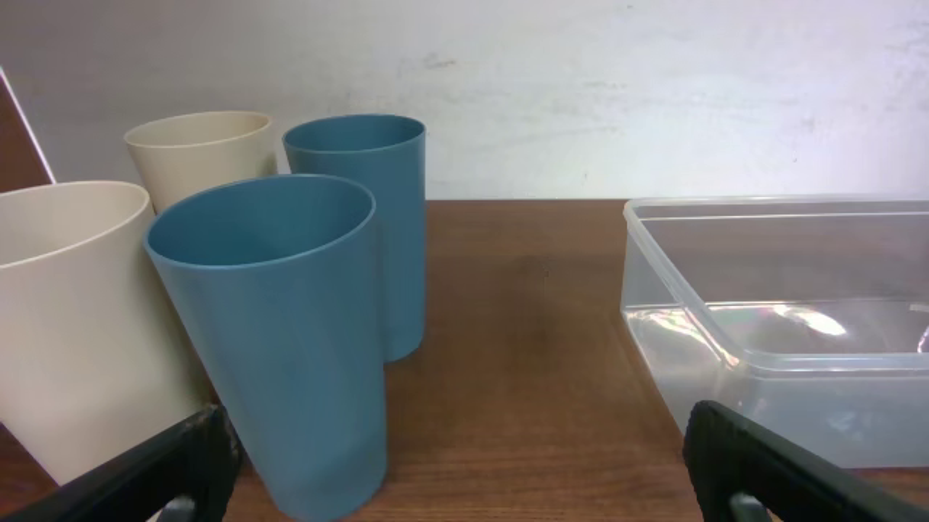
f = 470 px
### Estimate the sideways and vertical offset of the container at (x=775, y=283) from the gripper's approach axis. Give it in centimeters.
27 cm right; 12 cm down.

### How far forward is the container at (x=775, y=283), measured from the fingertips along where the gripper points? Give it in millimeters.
~285 mm.

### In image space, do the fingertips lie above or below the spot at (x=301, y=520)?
Above.

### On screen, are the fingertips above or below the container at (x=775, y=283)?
Below.

